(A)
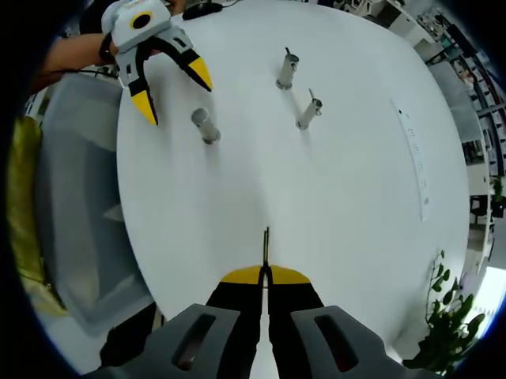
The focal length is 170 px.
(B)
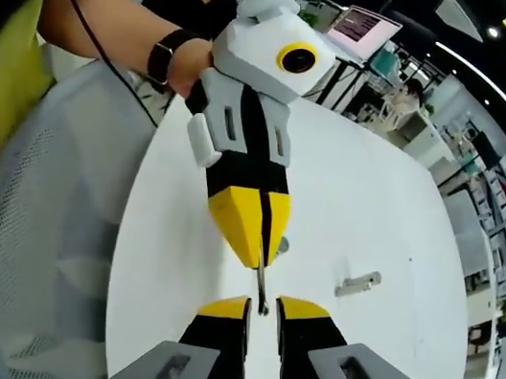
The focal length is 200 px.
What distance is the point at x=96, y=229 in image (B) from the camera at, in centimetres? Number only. 19.8
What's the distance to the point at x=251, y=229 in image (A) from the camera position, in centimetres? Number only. 21.8
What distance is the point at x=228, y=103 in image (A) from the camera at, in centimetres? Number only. 22.2
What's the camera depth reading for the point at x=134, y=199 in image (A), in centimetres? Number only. 20.4
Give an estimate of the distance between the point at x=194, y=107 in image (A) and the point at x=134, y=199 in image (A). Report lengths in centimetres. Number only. 16.9
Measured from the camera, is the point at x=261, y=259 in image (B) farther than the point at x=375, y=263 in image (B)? no
